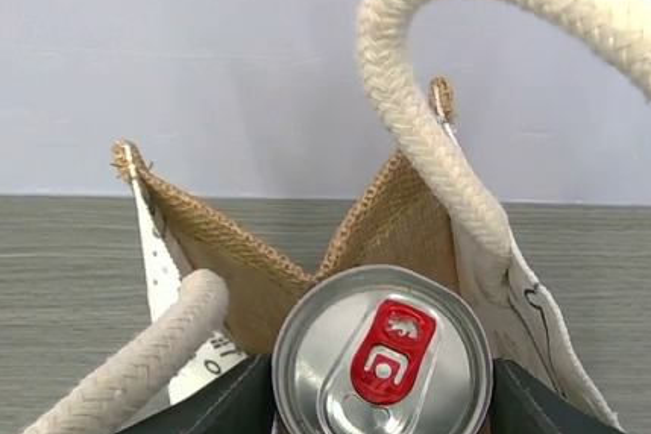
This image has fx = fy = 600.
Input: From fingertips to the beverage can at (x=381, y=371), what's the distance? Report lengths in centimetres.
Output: 1.1 centimeters.
